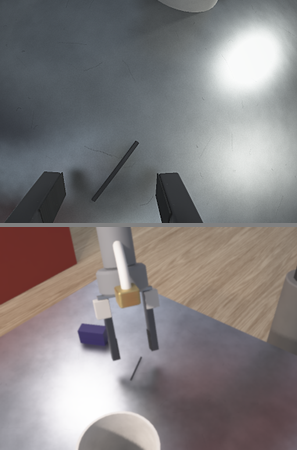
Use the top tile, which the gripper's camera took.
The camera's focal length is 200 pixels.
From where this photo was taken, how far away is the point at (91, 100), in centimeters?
Close to 15.2 centimeters.
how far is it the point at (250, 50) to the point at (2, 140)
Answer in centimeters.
~25.5 centimeters
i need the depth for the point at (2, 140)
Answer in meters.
I'd say 0.133 meters.
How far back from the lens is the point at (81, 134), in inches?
Roughly 5.7 inches.
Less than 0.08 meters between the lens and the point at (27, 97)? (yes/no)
No.
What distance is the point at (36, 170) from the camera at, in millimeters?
Maybe 133 millimeters.
